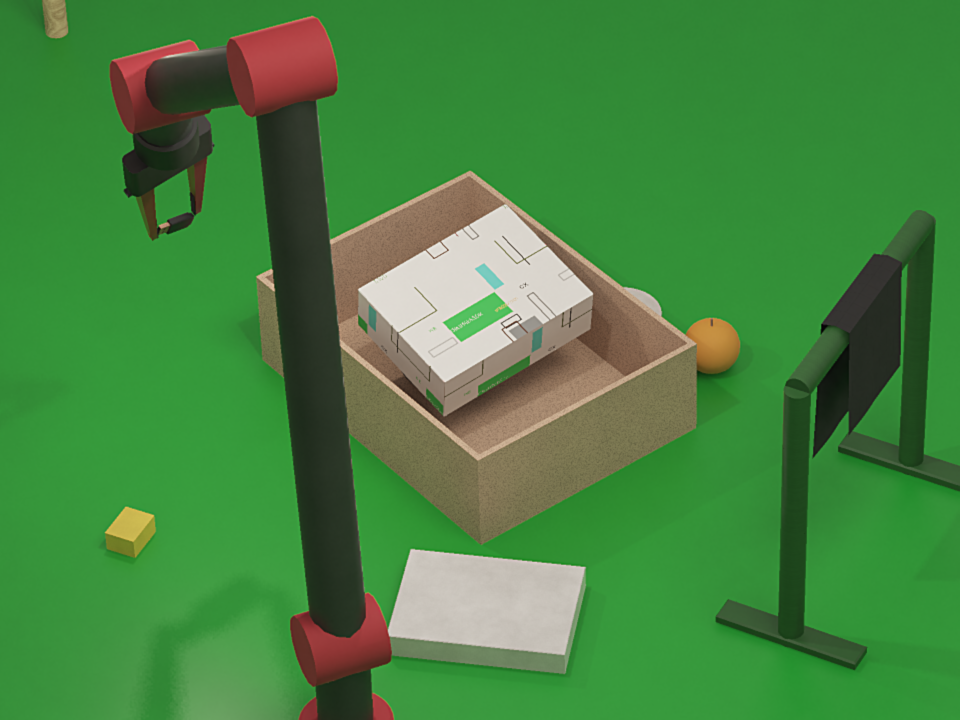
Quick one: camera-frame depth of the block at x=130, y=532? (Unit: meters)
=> ~4.66 m
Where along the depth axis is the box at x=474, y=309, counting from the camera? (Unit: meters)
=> ~4.75 m
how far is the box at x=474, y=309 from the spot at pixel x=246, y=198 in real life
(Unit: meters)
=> ~0.49 m
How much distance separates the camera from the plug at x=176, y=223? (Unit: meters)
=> ~4.52 m
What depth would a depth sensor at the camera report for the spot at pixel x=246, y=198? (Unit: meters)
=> ~5.14 m
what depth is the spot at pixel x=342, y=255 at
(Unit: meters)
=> ~4.90 m
